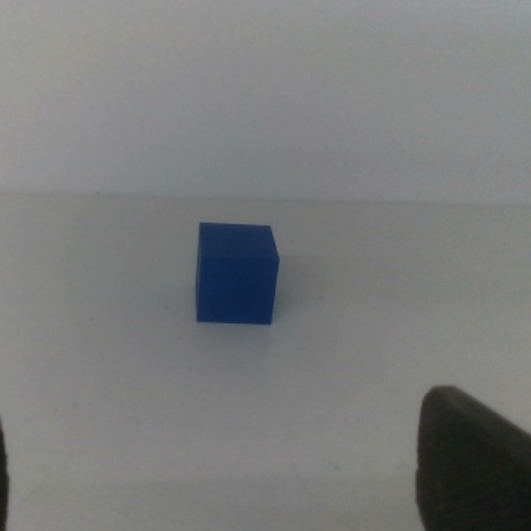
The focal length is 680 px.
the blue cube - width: 5.2 cm
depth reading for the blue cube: 43.9 cm
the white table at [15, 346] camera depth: 43.3 cm
